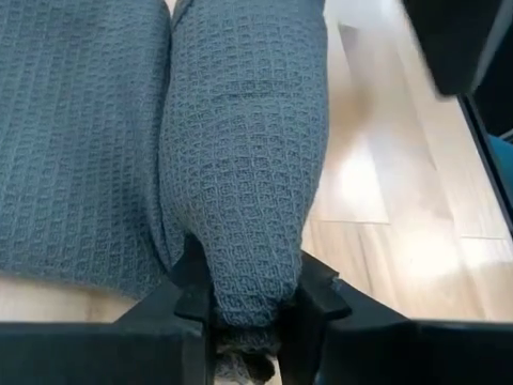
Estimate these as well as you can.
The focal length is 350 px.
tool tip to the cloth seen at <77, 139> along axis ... 0.030 m
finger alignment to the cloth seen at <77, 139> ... 0.058 m left; 0.032 m up
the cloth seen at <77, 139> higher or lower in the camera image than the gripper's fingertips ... higher
